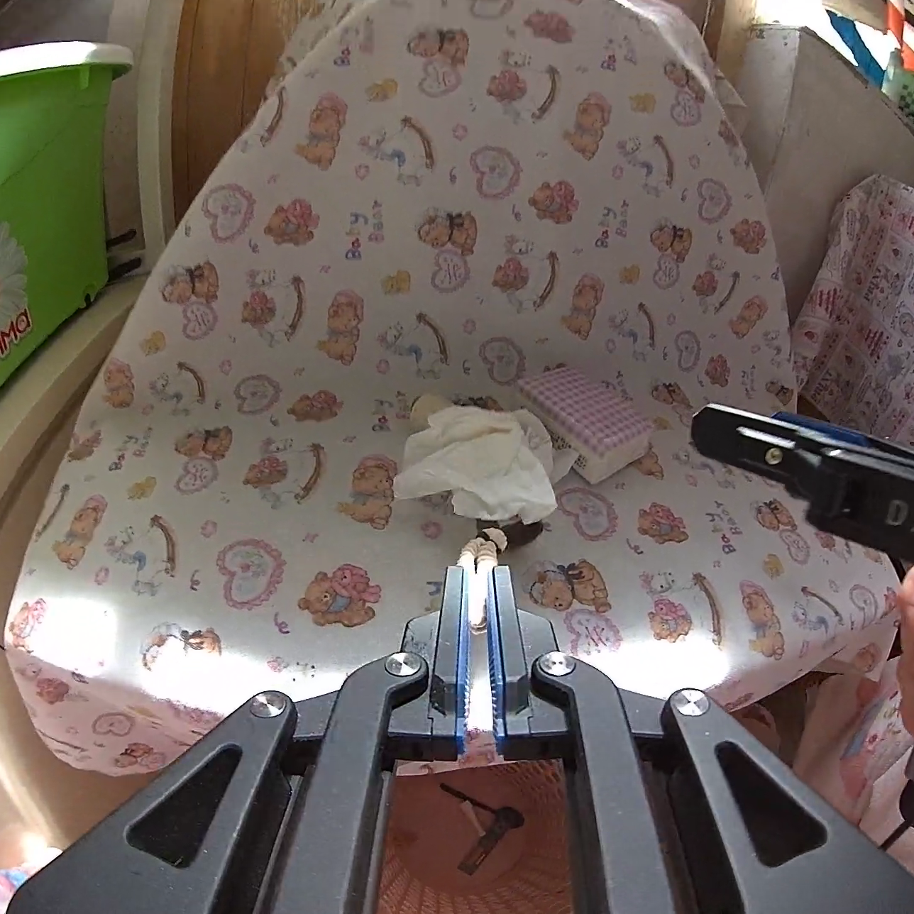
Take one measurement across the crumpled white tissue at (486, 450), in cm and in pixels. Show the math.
Actual size ≈ 5.0 cm
Endpoints: (468, 518), (498, 410)
Apparent size = √((498 − 468)² + (518 − 410)²) = 112 px
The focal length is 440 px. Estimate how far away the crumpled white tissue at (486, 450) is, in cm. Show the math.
Depth = focal length × actual size ÷ apparent size = 440 × 5.0 ÷ 112 = 19.6 cm
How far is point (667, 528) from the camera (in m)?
0.221
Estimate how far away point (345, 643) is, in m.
0.155
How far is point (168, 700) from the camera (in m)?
0.120
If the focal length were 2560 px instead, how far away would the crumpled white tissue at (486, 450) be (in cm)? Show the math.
Depth = focal length × actual size ÷ apparent size = 2560 × 5.0 ÷ 112 = 114.3 cm
